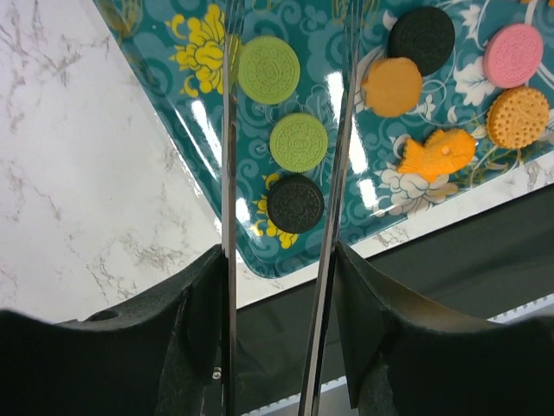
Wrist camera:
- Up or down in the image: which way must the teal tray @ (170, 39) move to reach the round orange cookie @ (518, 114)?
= down
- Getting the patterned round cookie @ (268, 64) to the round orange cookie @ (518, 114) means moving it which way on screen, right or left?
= right
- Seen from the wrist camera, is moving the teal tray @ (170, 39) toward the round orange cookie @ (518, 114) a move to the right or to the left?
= right
